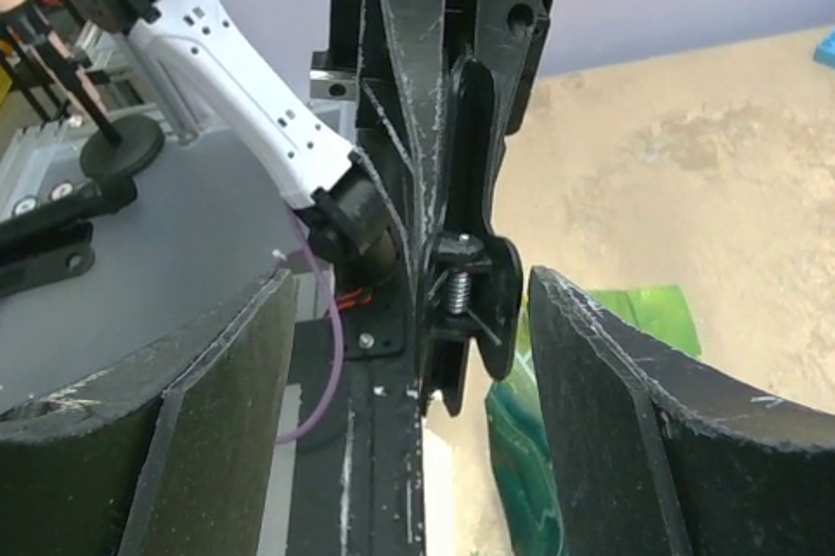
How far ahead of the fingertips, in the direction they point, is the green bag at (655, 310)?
About 0.137 m, forward only.

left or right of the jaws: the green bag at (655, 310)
Pretty sure it's right.

